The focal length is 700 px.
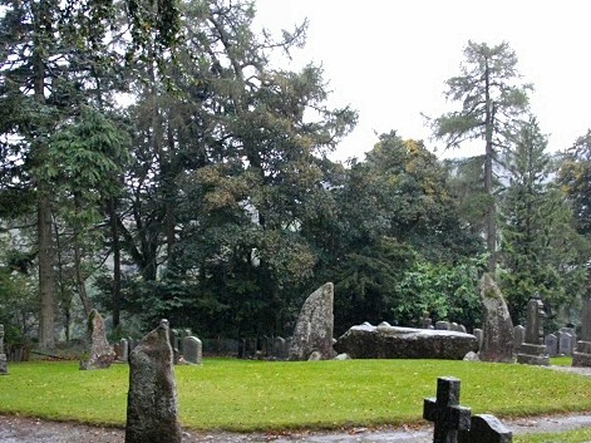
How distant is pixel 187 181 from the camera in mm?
33231

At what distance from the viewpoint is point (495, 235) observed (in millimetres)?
38034

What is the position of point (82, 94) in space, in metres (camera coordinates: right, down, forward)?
(-9.51, -5.65, 30.87)

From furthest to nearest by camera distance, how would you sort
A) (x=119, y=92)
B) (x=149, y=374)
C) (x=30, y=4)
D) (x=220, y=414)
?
(x=119, y=92)
(x=30, y=4)
(x=220, y=414)
(x=149, y=374)

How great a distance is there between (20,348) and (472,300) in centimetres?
2081

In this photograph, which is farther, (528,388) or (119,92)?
(119,92)

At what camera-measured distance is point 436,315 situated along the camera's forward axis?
34754 mm

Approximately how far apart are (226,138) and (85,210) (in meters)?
8.63

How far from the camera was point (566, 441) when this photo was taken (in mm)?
10673

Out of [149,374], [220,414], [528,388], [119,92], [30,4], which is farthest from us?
[119,92]

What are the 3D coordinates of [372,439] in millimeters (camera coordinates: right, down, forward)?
(1293, 3711, 12053)

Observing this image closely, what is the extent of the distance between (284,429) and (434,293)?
74.2ft

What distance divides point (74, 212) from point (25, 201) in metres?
20.9

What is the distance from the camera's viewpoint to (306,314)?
2512 cm

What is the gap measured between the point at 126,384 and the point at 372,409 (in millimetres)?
7252

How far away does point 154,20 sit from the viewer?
31.0 ft

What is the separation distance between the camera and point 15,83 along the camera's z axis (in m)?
26.3

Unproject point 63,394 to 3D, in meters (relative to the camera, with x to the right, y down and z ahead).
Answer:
(-5.58, 4.16, 16.62)

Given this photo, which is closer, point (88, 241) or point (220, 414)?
point (220, 414)

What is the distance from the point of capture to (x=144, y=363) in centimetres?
1132

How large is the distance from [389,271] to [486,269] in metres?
5.42

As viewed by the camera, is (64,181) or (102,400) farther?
(64,181)

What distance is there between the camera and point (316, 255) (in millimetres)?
33798
